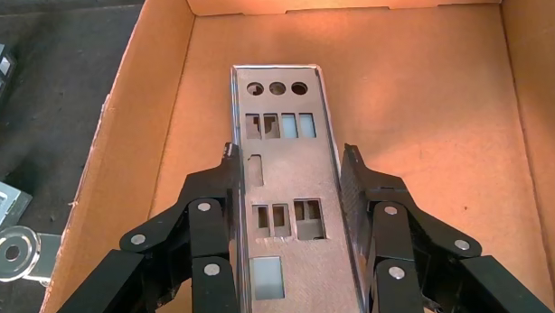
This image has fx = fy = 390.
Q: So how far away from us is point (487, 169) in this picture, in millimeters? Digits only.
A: 210
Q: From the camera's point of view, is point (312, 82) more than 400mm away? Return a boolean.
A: False
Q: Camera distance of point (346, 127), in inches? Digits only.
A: 9.1
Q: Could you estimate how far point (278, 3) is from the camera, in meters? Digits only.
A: 0.268
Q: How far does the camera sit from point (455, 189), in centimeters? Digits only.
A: 20.8
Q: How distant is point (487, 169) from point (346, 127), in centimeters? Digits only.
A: 7.8
